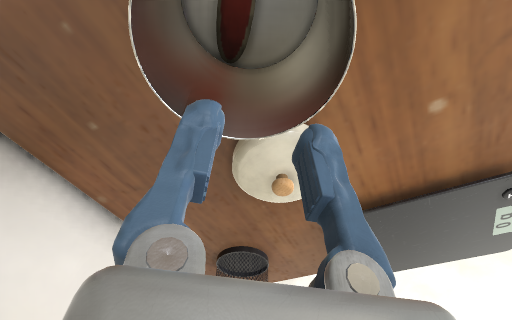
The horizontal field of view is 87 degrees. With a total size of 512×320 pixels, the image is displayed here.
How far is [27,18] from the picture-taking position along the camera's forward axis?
197mm

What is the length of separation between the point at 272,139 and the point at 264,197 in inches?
3.08

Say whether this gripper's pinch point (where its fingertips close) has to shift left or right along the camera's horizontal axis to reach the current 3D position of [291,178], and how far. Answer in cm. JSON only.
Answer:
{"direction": "right", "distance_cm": 3.3}

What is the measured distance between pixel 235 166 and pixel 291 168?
55 millimetres

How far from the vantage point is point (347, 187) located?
10.0 centimetres

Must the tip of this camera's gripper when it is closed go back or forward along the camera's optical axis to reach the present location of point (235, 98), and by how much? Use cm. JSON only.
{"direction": "forward", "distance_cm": 5.7}

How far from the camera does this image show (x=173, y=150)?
9.2 cm

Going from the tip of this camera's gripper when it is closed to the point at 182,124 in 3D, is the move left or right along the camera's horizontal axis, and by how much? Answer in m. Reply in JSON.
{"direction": "left", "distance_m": 0.029}

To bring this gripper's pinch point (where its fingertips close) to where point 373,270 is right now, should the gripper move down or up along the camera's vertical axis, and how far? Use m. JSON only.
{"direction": "down", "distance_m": 0.042}

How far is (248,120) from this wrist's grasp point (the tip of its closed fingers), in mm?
42

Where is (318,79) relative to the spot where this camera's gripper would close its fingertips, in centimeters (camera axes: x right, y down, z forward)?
(3.3, -3.3, 2.9)

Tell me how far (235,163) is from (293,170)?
57mm

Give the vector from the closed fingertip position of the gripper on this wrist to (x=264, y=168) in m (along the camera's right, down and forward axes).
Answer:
(0.006, 0.020, 0.138)

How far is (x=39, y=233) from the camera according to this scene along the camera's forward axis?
274mm

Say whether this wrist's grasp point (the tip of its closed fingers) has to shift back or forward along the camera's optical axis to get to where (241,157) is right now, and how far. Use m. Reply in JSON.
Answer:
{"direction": "forward", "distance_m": 0.135}

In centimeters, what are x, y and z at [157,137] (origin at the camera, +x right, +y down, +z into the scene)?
(-9.8, -2.2, 26.9)

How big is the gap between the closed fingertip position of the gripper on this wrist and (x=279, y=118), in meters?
0.04

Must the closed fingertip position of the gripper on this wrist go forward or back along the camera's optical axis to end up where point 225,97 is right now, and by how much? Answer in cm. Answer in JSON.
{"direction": "forward", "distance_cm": 5.5}

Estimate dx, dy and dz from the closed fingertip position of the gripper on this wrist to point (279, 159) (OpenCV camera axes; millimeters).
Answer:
(20, 11, 130)

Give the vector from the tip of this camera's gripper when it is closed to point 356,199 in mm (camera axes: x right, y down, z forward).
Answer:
(34, 26, -27)
